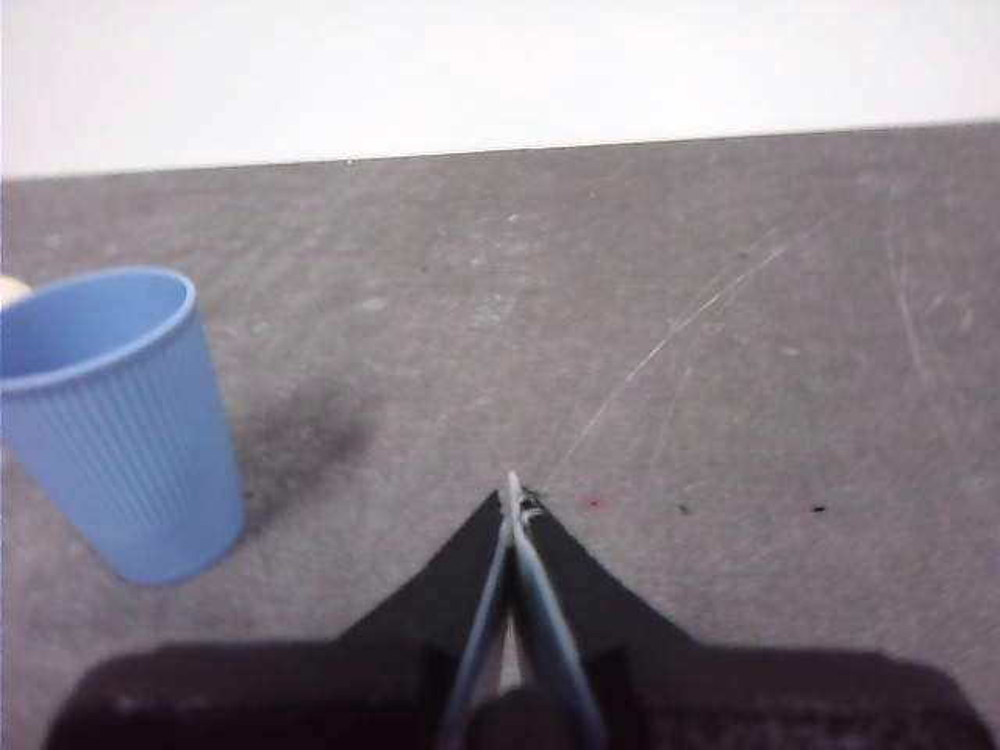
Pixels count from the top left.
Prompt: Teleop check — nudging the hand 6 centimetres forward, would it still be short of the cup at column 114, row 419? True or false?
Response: True

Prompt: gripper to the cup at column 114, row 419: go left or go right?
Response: Left

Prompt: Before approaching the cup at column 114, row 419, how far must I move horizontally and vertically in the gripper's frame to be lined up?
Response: 13.0 centimetres left, 2.6 centimetres down

